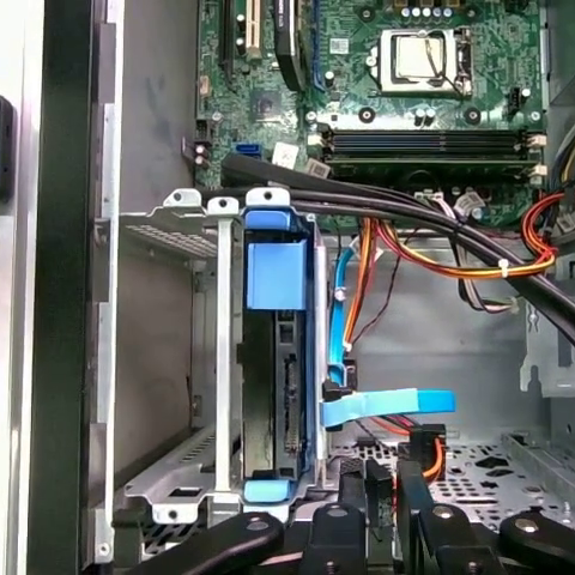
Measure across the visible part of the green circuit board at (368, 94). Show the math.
Physical span ≈ 24.2 cm
Opposite edges: (198, 94), (542, 94)
Span in the image = 542 − 198 = 344 px
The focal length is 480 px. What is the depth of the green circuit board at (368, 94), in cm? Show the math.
Distance = focal length × physical span ÷ span in the image = 480 × 24.2 ÷ 344 = 33.8 cm
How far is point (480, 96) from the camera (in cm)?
33.2
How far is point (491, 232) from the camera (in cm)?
33.3
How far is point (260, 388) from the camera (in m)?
0.19
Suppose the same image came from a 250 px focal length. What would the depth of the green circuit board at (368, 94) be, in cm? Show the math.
Distance = focal length × physical span ÷ span in the image = 250 × 24.2 ÷ 344 = 17.6 cm
